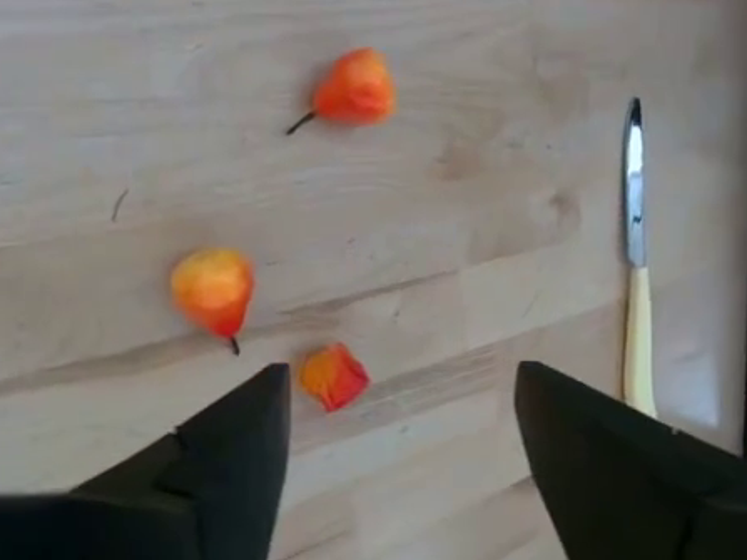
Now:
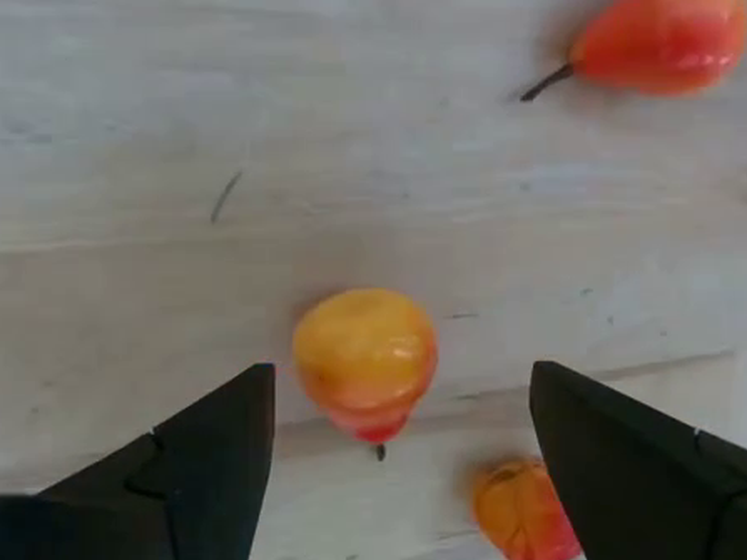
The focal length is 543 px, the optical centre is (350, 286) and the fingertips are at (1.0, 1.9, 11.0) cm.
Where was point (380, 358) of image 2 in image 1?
[218, 279]
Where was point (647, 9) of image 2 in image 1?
[342, 78]
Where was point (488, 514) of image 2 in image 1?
[308, 377]
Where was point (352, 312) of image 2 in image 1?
[201, 259]
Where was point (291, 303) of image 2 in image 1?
[167, 263]
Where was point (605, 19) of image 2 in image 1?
[324, 85]
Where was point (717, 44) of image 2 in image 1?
[380, 94]
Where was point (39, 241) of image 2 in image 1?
[8, 240]
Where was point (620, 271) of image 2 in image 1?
[371, 227]
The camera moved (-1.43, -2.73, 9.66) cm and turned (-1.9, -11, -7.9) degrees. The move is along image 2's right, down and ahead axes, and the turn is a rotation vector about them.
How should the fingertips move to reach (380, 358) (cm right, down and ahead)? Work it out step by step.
In image 1: (218, 279)
Lens distortion: small
Without the rotation = (218, 279) rotated by (1.9, 11, 7.9) degrees = (328, 251)
Disparity in y = 251 − 358 = -107 px
Pixels from centre = 251 − 286 = -35 px
Depth = (focal length × move down − pixels from centre × move ahead) ÷ disparity = (543 × (-2.73) − (-35) × 9.66) ÷ (-107) = (-1482.39 − (-338.1)) ÷ (-107) = -1144.29 ÷ (-107) = 10.7 cm
Right of the camera = (x − centre x) × depth ÷ focal length = (380 − 350) × 10.7 ÷ 543 = 0.6 cm
Down from the camera = (y − centre y) × depth ÷ focal length = (358 − 286) × 10.7 ÷ 543 = 1.4 cm
From the fingertips = (right, down, depth) − fingertips = (0.6, 1.4, 10.7) − (1.0, 1.9, 11.0) = (-0.4, -0.5, -0.3) cm
Between the fingers? yes
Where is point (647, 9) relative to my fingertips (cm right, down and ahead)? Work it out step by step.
In image 1: (342, 78)
Lens distortion: small
Without the rotation = (342, 78) rotated by (1.9, 11, 7.9) degrees = (479, 61)
Disparity in x = 479 − 647 = -168 px
Pixels from centre = 479 − 350 = 129 px
Depth = (focal length × move right − pixels from centre × move ahead) ÷ disparity = (543 × (-1.43) − 129 × 9.66) ÷ (-168) = (-776.49 − 1246.14) ÷ (-168) = -2022.63 ÷ (-168) = 12.0 cm
Right of the camera ≈ 6.6 cm
Down from the camera ≈ -6.2 cm
From the fingertips = (right, down, depth) − fingertips = (6.6, -6.2, 12.0) − (1.0, 1.9, 11.0) = (5.6, -8.1, 1.0) cm
Between the fingers? no
